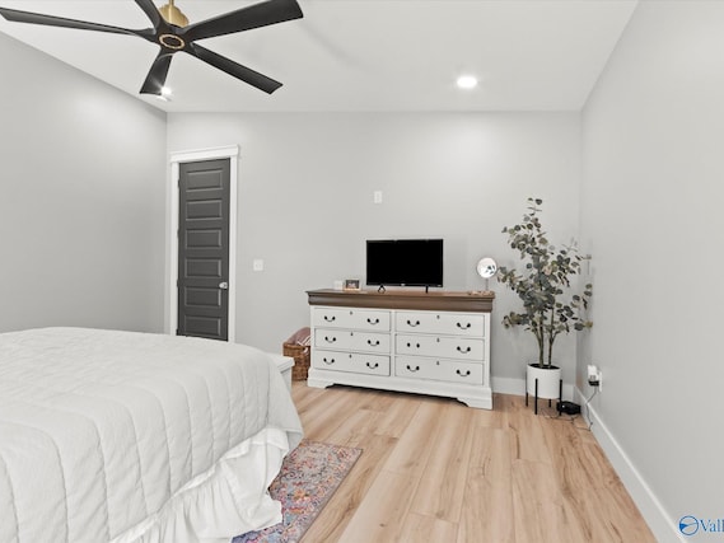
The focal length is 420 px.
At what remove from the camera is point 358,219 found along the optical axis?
4.06 metres

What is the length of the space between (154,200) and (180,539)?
389 centimetres

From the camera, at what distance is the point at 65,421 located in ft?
3.39

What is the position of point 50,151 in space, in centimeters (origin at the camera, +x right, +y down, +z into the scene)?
(-251, -96, 332)

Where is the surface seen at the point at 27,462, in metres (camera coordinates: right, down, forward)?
(-0.73, 0.42, 0.90)

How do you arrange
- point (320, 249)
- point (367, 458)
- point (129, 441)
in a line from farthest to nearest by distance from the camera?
point (320, 249) > point (367, 458) > point (129, 441)

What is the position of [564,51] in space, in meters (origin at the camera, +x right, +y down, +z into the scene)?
(1.26, -1.37, 2.67)

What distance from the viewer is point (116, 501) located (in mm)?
1093

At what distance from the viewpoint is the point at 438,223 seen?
152 inches

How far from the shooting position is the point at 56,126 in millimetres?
3360

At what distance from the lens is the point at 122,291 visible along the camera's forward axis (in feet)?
13.4

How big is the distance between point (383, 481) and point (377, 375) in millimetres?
1478

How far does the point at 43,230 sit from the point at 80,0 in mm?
1774

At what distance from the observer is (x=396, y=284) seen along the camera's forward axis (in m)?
3.71

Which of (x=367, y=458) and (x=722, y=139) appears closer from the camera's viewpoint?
(x=722, y=139)

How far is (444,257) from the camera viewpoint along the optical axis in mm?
3839

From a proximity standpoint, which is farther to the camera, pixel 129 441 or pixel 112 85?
pixel 112 85

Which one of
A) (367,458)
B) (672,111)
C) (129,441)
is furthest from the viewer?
(367,458)

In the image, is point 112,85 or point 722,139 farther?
point 112,85

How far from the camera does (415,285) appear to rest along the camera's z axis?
3603mm

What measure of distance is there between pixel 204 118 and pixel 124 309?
84.7 inches

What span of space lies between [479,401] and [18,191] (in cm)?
383

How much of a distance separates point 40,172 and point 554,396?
170 inches
